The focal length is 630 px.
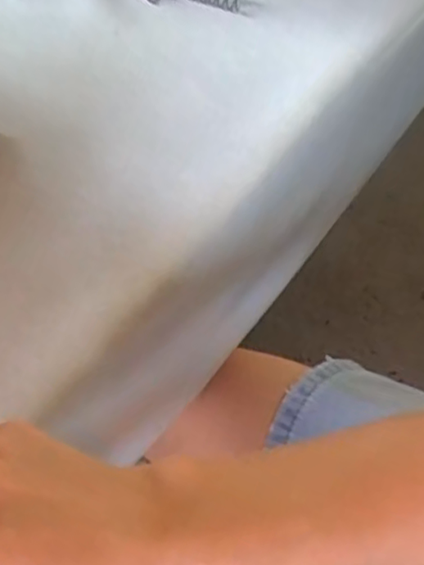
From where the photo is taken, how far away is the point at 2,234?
0.335 m

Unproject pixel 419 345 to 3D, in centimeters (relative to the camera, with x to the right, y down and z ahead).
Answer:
(38.3, 11.9, 119.3)

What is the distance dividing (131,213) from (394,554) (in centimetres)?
21.3

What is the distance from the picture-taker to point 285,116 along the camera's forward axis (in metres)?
0.390

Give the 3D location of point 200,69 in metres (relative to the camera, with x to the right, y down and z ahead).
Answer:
(-0.008, -0.134, 0.406)

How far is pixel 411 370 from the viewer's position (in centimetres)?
120.0

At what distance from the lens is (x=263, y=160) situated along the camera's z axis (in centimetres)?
38.3

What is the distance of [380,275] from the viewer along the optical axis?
49.17 inches

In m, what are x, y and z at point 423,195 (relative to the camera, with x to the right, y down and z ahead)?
(0.433, -0.177, 1.342)

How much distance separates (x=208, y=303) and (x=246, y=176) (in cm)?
7.8

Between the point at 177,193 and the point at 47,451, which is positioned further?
the point at 177,193

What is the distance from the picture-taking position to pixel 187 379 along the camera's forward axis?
399mm

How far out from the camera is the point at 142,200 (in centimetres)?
35.4

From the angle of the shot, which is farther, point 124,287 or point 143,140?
point 143,140

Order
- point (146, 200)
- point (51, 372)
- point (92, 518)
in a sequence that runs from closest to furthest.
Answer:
1. point (92, 518)
2. point (51, 372)
3. point (146, 200)

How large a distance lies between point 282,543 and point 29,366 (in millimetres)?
155

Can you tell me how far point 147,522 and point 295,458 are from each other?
6.7 cm

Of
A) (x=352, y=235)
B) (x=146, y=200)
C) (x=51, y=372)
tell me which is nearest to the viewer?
(x=51, y=372)

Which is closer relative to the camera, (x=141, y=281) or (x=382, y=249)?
(x=141, y=281)

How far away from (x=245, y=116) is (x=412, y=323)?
0.900 metres

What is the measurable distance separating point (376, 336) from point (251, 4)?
33.58 inches

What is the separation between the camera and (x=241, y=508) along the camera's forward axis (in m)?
0.210

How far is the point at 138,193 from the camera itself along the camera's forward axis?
357 mm
